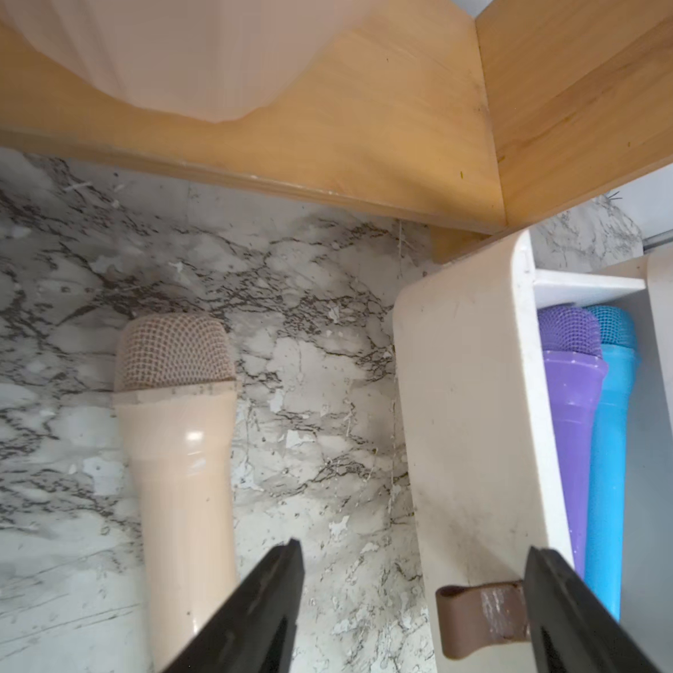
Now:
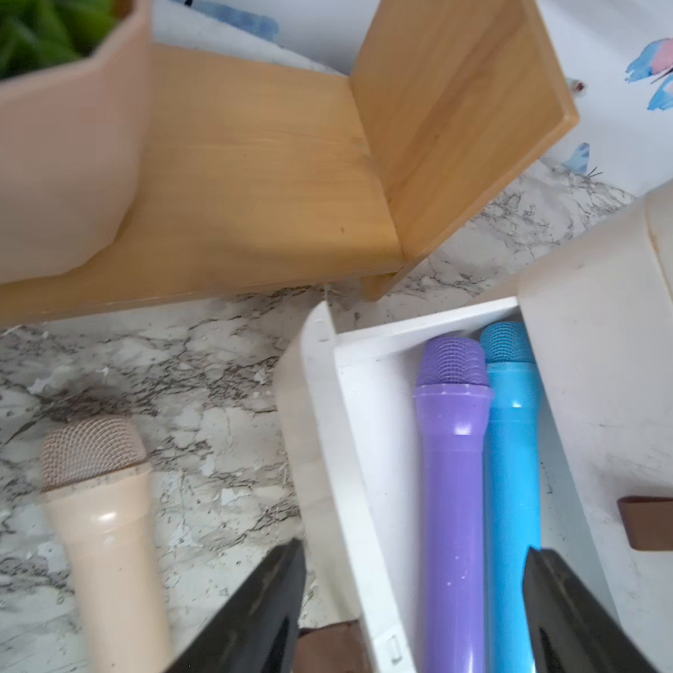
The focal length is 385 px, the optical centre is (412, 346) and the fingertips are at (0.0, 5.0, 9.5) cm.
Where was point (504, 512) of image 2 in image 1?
[596, 493]
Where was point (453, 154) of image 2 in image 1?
[611, 121]
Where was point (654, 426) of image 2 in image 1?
out of view
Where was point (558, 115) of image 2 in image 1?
out of view
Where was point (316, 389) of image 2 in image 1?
[522, 321]
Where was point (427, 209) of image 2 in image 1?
[554, 175]
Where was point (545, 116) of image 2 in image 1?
out of view
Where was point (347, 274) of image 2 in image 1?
[455, 222]
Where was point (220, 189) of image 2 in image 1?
[365, 88]
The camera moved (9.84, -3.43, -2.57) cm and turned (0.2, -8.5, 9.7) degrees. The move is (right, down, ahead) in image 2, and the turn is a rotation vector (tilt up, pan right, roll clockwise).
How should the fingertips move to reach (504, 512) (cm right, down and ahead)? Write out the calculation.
Same point in image 1: (596, 493)
Lens distortion: small
Without the rotation = (596, 493) rotated by (-0.2, 8.5, -9.7) degrees = (698, 467)
Shift in x = 698 - 504 = 194 px
Pixels from centre = 698 - 412 = 286 px
Depth = (focal length * move right - pixels from centre * move ahead) / shift = (385 * 9.84 - 286 * (-2.57)) / 194 = (3788.4 - (-735.02)) / 194 = 4523.42 / 194 = 23.3 cm
Right of the camera ~ 5.6 cm
Down from the camera ~ 9.3 cm
Offset = (right, down, depth) - fingertips = (5.6, 9.3, 23.3) - (0.0, 5.0, 9.5) = (5.6, 4.3, 13.8) cm
Between the fingers? no
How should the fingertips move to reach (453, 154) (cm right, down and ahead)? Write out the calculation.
Same point in image 1: (611, 121)
Lens distortion: small
Without the rotation = (611, 121) rotated by (-0.2, 8.5, -9.7) degrees = (643, 66)
Shift in x = 643 - 453 = 190 px
Pixels from centre = 643 - 412 = 231 px
Depth = (focal length * move right - pixels from centre * move ahead) / shift = (385 * 9.84 - 231 * (-2.57)) / 190 = (3788.4 - (-593.67)) / 190 = 4382.07 / 190 = 23.1 cm
Right of the camera ~ 2.5 cm
Down from the camera ~ -10.9 cm
Offset = (right, down, depth) - fingertips = (2.5, -10.9, 23.1) - (0.0, 5.0, 9.5) = (2.5, -15.9, 13.6) cm
Between the fingers? no
